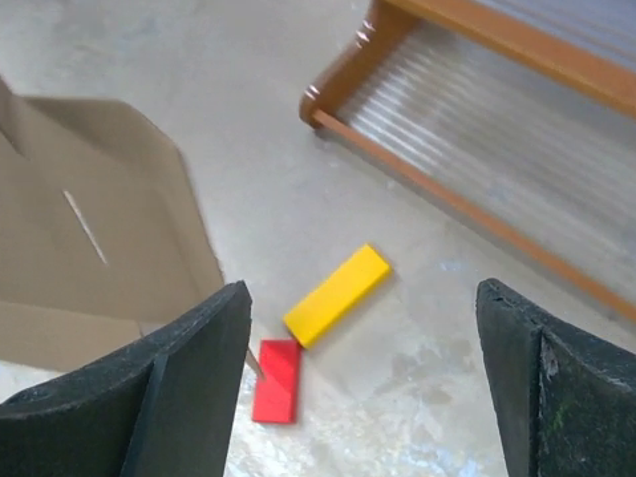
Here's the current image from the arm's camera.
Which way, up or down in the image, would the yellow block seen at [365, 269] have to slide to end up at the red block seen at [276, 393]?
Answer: Down.
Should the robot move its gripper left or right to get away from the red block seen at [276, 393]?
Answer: Right.
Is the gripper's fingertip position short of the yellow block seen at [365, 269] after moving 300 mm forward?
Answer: No.
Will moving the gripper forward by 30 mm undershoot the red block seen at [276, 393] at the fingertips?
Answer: Yes.
